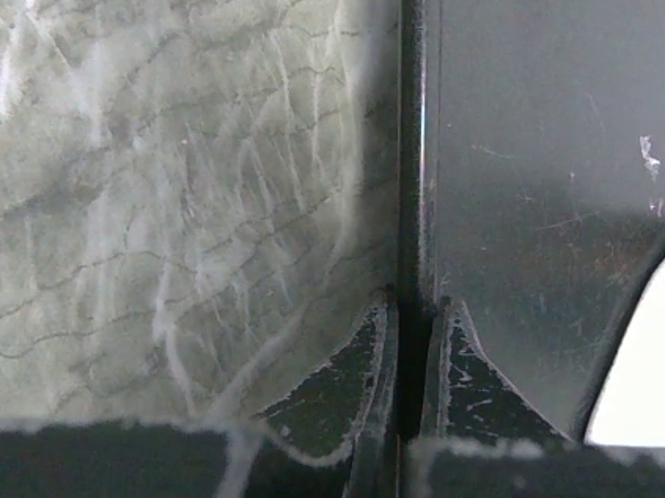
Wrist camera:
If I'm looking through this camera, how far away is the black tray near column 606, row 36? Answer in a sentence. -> The depth is 166 millimeters.
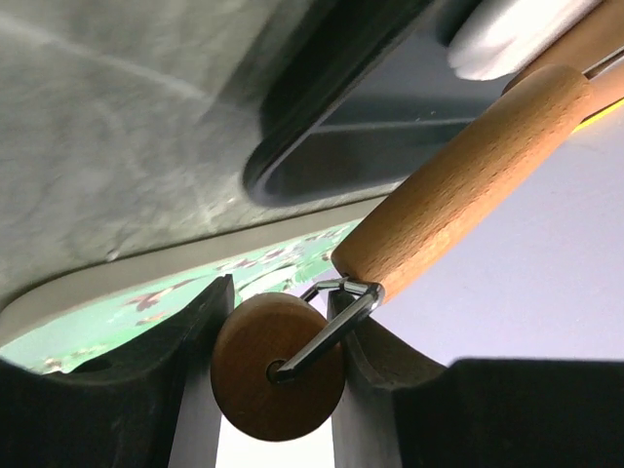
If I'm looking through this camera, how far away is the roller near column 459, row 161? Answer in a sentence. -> The depth is 125 millimeters.
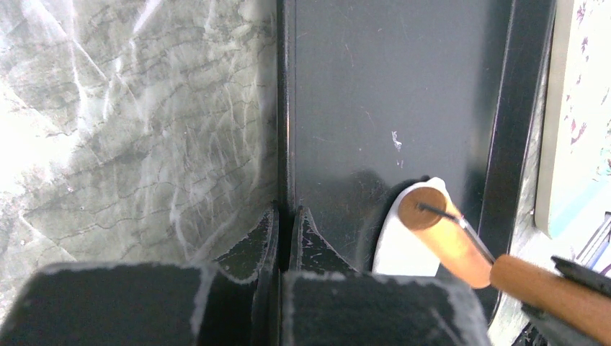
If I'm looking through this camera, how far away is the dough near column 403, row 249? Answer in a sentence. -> The depth is 212 millimeters.
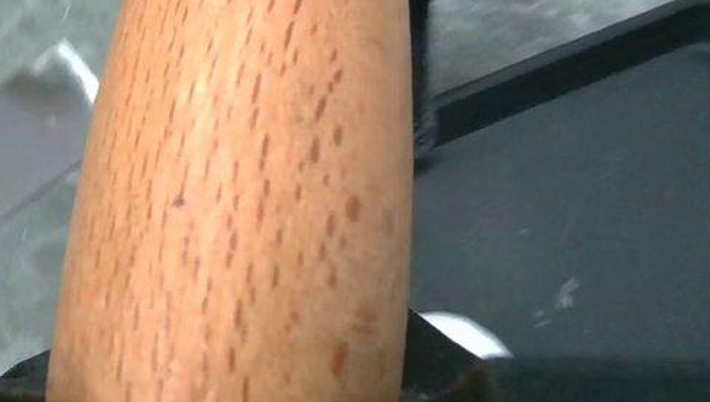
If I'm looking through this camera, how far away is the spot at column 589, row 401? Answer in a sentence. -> The depth is 34 millimeters.
